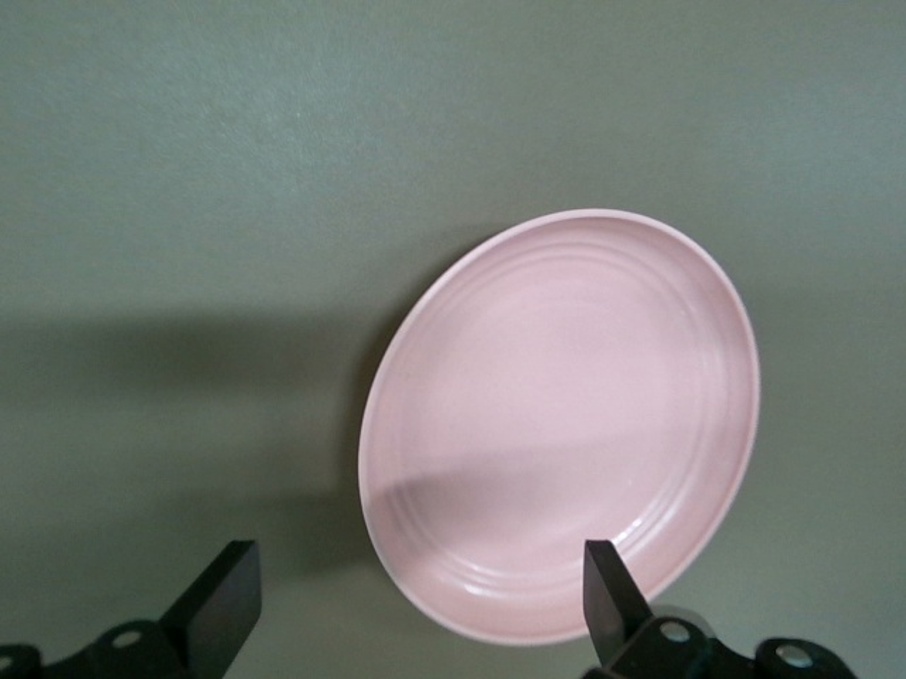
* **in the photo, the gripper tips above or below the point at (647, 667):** above
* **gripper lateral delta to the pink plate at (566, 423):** right 6 centimeters
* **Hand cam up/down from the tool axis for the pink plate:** up
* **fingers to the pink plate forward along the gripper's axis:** 10 centimeters
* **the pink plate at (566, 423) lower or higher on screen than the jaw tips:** higher
